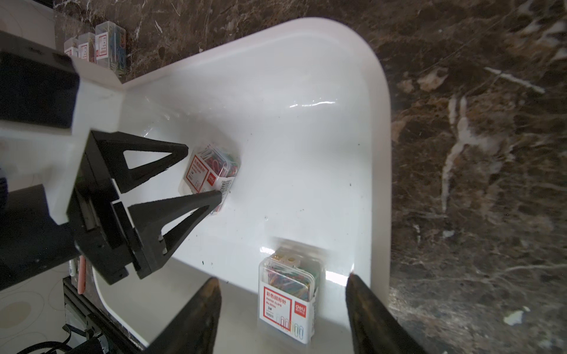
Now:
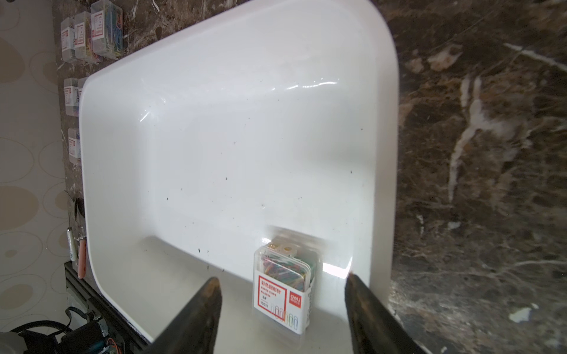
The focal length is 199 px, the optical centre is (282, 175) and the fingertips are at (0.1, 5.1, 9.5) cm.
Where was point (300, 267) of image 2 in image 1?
[304, 277]
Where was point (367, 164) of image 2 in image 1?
[364, 176]
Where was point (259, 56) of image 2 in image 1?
[262, 79]
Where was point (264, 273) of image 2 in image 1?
[269, 284]
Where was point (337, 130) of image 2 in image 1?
[335, 145]
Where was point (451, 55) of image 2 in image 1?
[438, 76]
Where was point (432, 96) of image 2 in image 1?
[422, 114]
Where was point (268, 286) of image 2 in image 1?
[273, 297]
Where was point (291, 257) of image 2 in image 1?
[295, 268]
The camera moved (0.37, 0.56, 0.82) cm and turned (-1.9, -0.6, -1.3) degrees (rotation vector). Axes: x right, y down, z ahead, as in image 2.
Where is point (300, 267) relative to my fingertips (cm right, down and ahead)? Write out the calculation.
Match in image 1: (304, 277)
Lens distortion: small
Without the rotation = (304, 277) rotated by (1.9, 0.6, 1.3) degrees = (304, 269)
Disparity in x = 304 − 300 = 4 px, too small to triangulate
Estimated depth ≈ 15.8 cm
Right of the camera ≈ 1.4 cm
Down from the camera ≈ 6.8 cm
Offset = (right, down, depth) − fingertips = (1.4, 6.8, 15.8) − (0.1, 5.1, 9.5) = (1.3, 1.7, 6.3) cm
If I closed now, would that point be between the fingertips? no
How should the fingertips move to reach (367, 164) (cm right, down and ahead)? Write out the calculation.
Match in image 1: (364, 176)
Lens distortion: small
Without the rotation = (364, 176) rotated by (1.9, 0.6, 1.3) degrees = (366, 171)
Disparity in y = 171 − 164 = 7 px, too small to triangulate
Estimated depth ≈ 14.7 cm
Right of the camera = (x − centre x) × depth ÷ focal length = (367 − 282) × 14.7 ÷ 199 = 6.3 cm
Down from the camera = (y − centre y) × depth ÷ focal length = (164 − 175) × 14.7 ÷ 199 = -0.8 cm
Offset = (right, down, depth) − fingertips = (6.3, -0.8, 14.7) − (0.1, 5.1, 9.5) = (6.2, -5.9, 5.2) cm
If I closed now, would that point be between the fingertips? no
